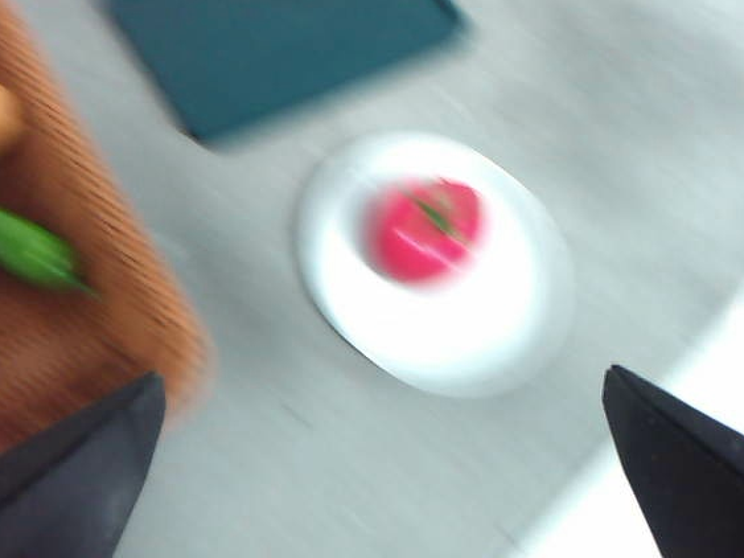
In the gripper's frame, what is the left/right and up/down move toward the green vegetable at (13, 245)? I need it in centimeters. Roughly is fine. It's 19 centimeters to the left and 4 centimeters down.
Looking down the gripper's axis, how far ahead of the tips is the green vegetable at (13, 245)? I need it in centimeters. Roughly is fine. 19 centimeters.
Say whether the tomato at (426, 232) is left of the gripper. no
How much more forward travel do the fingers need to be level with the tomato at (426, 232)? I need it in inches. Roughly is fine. Around 10 inches forward.
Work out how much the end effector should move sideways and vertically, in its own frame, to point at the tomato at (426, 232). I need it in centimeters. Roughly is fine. The in-plane displacement from the gripper axis to the tomato at (426, 232) amounts to 2 centimeters to the right and 6 centimeters down.
